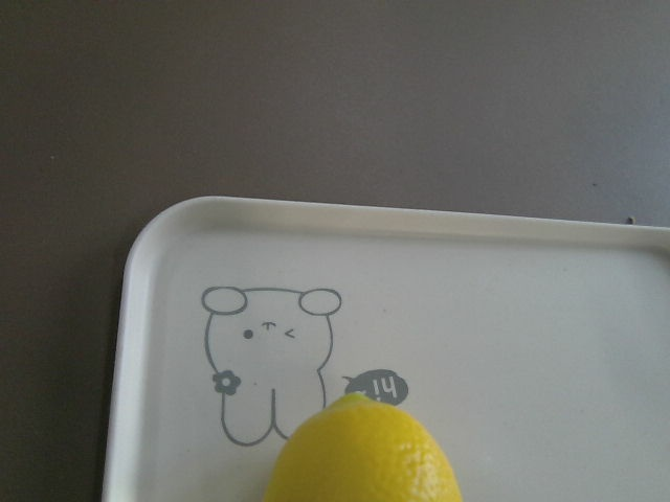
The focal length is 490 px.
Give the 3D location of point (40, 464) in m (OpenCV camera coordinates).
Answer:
(-0.105, 0.075, 0.172)

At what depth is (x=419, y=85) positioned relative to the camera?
0.272m

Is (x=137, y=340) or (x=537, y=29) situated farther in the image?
(x=537, y=29)

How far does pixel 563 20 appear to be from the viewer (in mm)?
322

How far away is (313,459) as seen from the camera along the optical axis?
137 mm

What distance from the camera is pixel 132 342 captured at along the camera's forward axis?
186 millimetres

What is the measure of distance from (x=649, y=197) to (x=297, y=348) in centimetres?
23.4

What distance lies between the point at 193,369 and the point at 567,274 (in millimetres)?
193

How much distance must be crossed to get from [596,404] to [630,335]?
45 mm

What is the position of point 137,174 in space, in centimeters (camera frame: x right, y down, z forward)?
(-8.7, -3.5, 21.4)

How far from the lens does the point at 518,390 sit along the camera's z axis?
0.228m

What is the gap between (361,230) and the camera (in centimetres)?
23.0

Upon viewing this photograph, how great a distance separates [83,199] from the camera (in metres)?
0.205

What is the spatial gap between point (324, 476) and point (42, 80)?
0.206m

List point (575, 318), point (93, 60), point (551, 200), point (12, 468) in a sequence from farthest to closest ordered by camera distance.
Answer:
point (551, 200)
point (575, 318)
point (93, 60)
point (12, 468)

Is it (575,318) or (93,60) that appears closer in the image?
(93,60)

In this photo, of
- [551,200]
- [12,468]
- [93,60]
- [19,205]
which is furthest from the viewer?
[551,200]

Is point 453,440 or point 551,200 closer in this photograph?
point 453,440

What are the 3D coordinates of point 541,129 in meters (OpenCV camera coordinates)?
(0.121, -0.073, 0.286)

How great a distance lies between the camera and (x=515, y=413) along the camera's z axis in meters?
0.223

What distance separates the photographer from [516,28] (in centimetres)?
30.8

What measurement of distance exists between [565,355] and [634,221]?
3.98 inches

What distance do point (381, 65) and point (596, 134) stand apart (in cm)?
14.0
